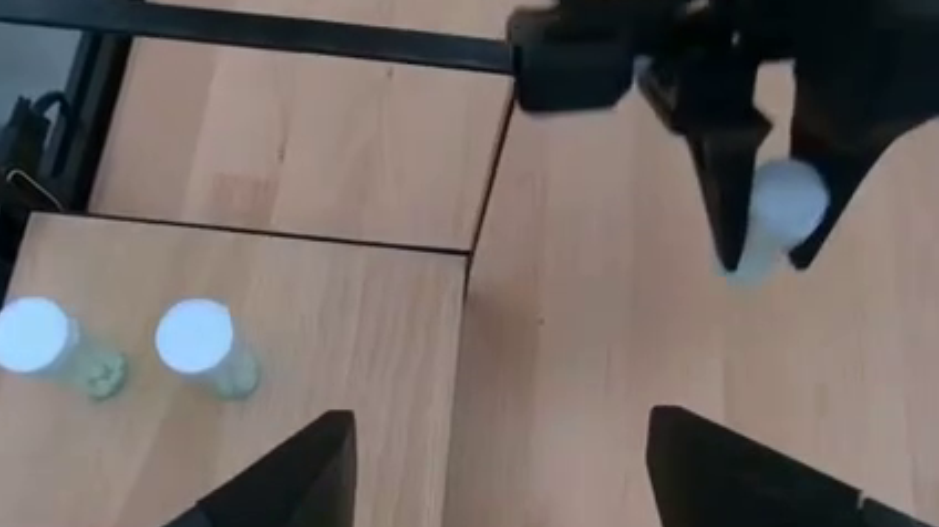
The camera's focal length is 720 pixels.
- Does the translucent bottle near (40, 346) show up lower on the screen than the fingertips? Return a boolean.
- false
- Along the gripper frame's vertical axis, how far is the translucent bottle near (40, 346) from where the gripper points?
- down 1.5 inches
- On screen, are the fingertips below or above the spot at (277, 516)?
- above
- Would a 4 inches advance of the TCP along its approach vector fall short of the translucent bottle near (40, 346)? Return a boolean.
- true
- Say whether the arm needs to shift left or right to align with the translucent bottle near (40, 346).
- left
